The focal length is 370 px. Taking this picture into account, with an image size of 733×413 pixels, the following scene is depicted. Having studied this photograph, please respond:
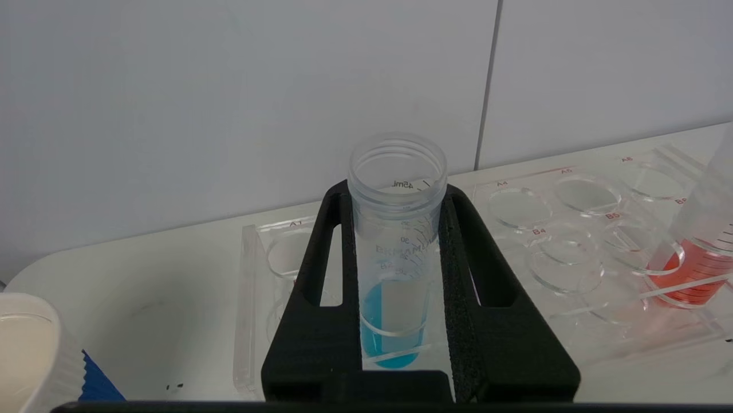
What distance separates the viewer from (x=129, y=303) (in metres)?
0.255

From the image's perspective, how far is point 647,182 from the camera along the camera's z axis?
19.9 cm

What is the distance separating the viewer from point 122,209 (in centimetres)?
28.1

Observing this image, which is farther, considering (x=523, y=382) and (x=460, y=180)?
(x=460, y=180)

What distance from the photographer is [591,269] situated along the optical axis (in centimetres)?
19.6

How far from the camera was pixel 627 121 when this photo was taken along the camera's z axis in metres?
0.332

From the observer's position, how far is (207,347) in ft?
0.746

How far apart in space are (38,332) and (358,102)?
212 mm

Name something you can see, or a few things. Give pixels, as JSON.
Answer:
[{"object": "blue-pigment test tube", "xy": [395, 252]}]

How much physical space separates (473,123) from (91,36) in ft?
0.850

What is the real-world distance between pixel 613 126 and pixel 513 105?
0.375 ft

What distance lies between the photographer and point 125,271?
274 millimetres

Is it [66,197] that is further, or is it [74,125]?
[66,197]

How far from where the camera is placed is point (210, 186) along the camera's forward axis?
0.934 feet

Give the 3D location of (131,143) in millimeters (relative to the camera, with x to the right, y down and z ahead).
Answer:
(-156, -41, 248)

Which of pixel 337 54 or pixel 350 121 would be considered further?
pixel 350 121

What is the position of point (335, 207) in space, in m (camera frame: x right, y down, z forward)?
(-0.009, 0.001, 0.121)
